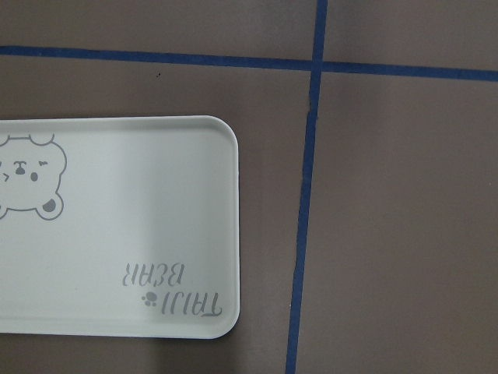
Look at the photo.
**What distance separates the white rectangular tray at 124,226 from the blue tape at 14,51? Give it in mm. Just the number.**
220

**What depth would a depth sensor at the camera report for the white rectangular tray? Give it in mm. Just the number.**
375

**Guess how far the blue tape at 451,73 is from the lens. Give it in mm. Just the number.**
348

